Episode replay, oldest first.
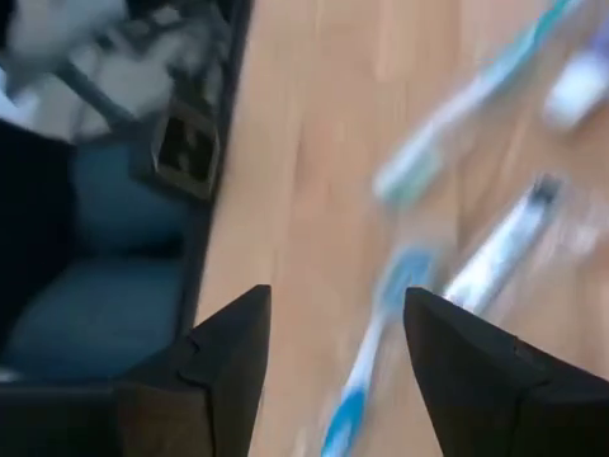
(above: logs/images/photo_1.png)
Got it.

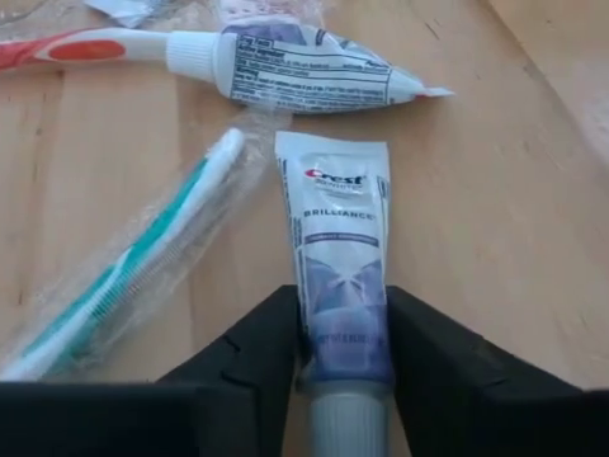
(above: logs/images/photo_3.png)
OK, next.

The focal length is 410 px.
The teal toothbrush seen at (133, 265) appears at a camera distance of 117 millimetres.
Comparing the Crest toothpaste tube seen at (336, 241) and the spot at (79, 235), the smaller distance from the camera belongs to the Crest toothpaste tube seen at (336, 241).
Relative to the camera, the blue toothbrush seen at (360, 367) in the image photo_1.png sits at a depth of 189 millimetres.
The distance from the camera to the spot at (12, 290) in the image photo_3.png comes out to 120 millimetres.
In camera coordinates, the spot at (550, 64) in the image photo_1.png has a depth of 188 millimetres.
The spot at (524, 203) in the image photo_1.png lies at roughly 171 millimetres from the camera.
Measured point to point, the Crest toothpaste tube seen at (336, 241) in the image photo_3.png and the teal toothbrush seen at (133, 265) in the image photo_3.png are 59 millimetres apart.
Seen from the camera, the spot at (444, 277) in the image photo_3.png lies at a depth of 116 millimetres.
